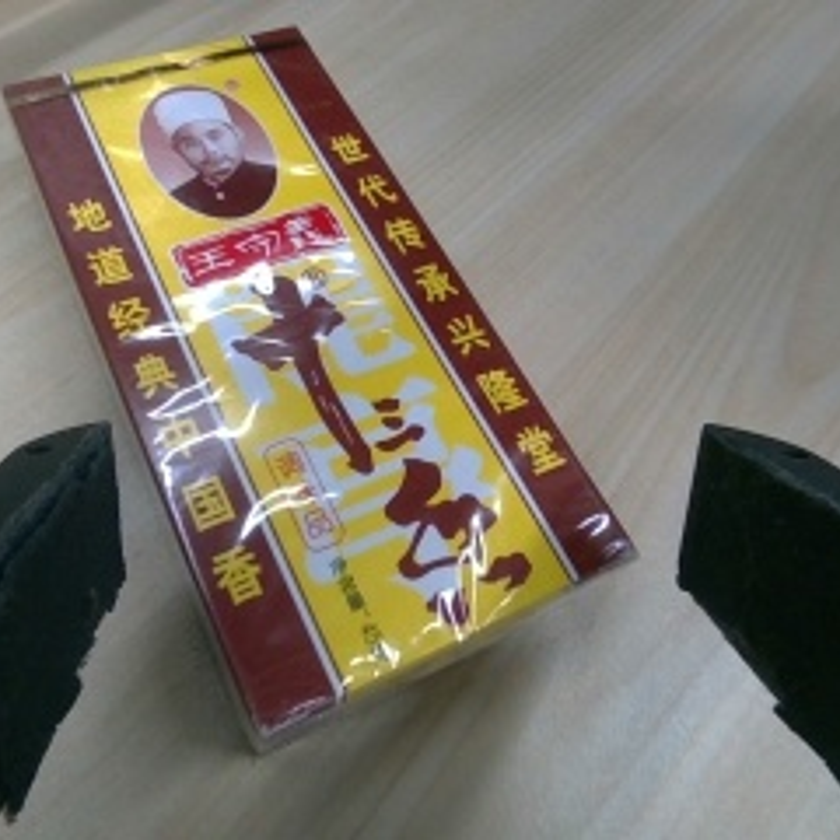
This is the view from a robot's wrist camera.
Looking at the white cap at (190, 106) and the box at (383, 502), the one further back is the white cap.
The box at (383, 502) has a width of 57 mm.
